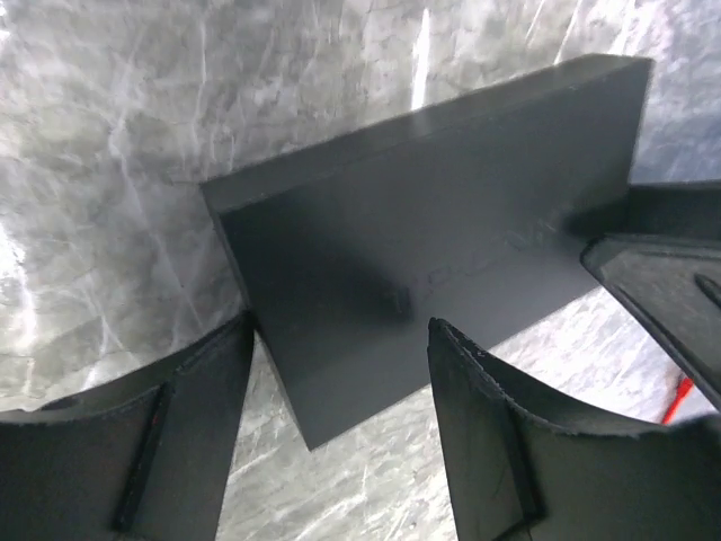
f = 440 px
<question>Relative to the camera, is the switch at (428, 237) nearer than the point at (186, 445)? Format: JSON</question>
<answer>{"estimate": false}</answer>
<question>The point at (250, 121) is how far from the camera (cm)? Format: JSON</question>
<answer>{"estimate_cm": 12.3}</answer>
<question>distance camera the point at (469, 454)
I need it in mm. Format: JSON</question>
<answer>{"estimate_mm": 97}</answer>
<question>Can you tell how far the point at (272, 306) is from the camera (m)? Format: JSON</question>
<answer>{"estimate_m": 0.125}</answer>
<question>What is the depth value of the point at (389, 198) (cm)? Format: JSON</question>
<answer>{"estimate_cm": 12.8}</answer>
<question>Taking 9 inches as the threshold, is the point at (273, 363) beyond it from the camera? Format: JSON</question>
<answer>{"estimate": false}</answer>
